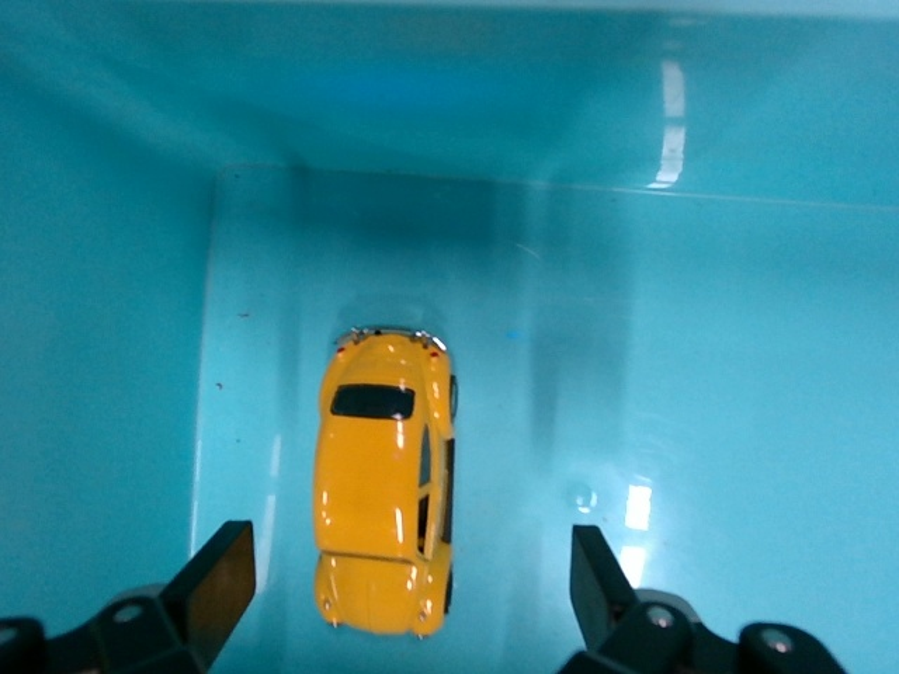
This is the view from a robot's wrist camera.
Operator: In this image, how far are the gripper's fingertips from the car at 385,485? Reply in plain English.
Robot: The Euclidean distance from the gripper fingertips to the car at 385,485 is 1.9 cm.
